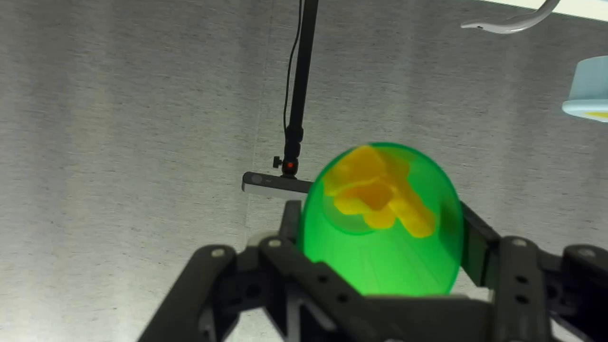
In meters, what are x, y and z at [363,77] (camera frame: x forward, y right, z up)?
(1.038, 0.174, 0.282)

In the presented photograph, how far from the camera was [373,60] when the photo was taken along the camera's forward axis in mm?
1031

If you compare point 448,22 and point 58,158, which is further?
point 58,158

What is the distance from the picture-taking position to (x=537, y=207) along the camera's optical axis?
3.444 ft

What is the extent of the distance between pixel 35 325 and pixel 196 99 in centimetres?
98.7

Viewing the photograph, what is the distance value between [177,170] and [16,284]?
71.6 centimetres

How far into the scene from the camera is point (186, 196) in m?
1.121

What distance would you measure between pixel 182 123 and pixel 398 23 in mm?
724

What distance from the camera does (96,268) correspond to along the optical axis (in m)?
1.180

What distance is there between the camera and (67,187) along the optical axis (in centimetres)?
115.5

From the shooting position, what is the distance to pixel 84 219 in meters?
1.162

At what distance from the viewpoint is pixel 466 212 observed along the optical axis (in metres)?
0.141

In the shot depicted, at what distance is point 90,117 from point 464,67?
1.174 meters

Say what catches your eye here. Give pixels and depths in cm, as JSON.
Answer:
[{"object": "green cup", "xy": [380, 266], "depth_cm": 15.6}]

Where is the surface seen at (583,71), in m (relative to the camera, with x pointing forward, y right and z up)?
(0.491, 0.392, 0.141)

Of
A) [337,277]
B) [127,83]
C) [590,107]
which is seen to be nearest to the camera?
[337,277]

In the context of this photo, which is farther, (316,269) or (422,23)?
(422,23)

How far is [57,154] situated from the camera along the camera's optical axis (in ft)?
3.762
